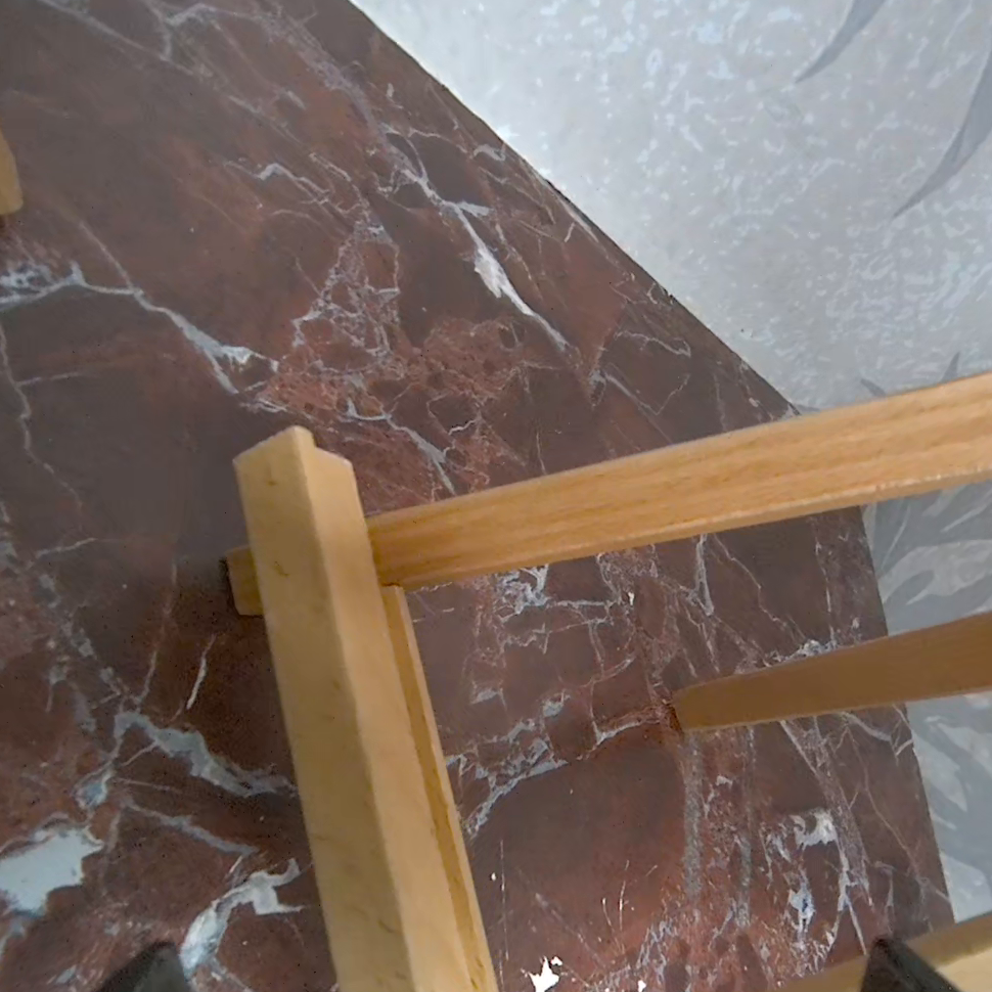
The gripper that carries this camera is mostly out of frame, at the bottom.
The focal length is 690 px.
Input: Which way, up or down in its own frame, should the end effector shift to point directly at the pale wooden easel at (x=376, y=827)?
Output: It's down in the gripper's frame.
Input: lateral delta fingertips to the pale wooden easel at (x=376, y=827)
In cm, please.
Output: Should be 3.3 cm left.
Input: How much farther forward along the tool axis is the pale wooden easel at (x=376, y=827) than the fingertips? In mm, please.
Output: 51 mm forward.
